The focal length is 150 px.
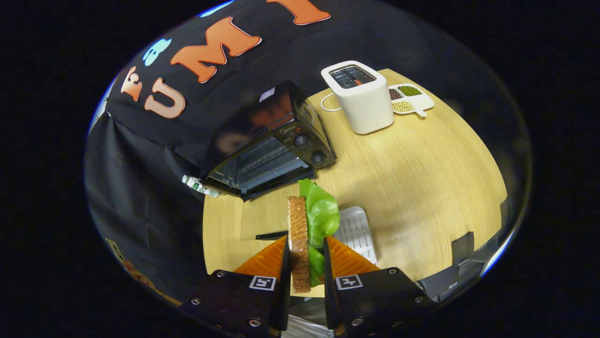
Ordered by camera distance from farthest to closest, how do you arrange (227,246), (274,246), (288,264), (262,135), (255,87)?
(255,87), (227,246), (262,135), (274,246), (288,264)

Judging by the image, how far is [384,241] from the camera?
0.244 metres

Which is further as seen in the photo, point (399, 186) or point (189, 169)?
point (189, 169)

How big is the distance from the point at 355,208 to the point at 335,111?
362 mm

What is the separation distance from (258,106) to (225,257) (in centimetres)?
59.7

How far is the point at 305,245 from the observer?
12.0cm

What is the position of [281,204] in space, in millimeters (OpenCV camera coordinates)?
(-63, 93, 409)

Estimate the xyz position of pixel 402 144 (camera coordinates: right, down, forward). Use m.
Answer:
(0.229, -0.082, 0.299)

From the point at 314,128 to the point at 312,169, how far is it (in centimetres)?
12.3

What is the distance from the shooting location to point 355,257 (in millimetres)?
95

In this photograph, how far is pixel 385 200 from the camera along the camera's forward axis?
0.278 m

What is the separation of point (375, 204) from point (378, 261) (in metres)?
0.137

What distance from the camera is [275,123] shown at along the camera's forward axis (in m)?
0.250

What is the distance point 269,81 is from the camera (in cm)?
52.1

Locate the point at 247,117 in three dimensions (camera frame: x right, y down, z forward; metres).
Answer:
(-0.137, -0.161, 0.330)

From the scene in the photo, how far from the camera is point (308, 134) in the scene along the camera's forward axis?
26.5 cm

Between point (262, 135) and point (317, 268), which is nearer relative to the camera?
point (317, 268)

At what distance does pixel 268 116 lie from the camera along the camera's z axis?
27.5cm

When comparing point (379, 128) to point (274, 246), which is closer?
point (274, 246)

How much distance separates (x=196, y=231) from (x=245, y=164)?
2.129 ft

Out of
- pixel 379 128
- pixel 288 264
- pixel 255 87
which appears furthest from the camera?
pixel 255 87

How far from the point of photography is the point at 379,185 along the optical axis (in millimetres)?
297

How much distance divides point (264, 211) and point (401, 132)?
17.74 inches
